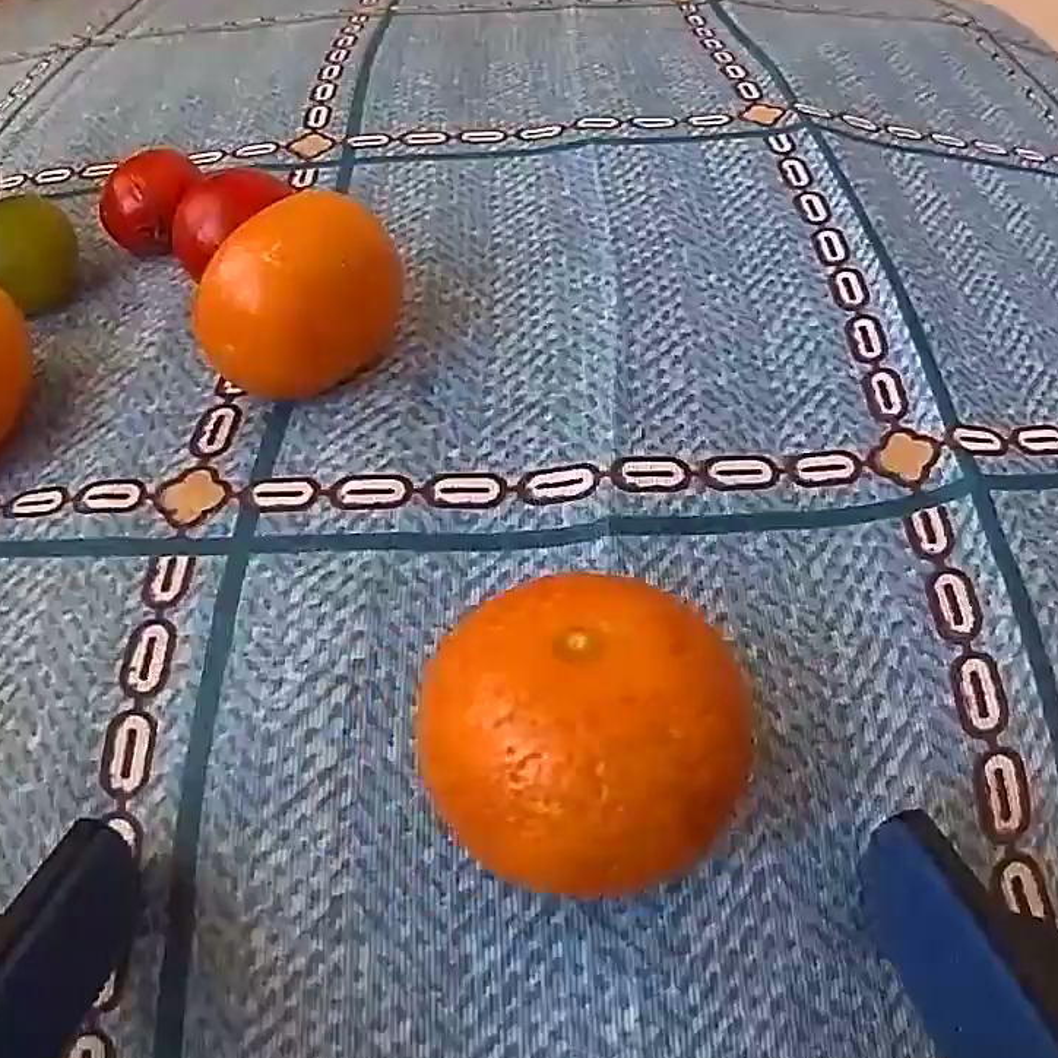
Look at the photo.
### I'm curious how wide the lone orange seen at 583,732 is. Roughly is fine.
about 4cm

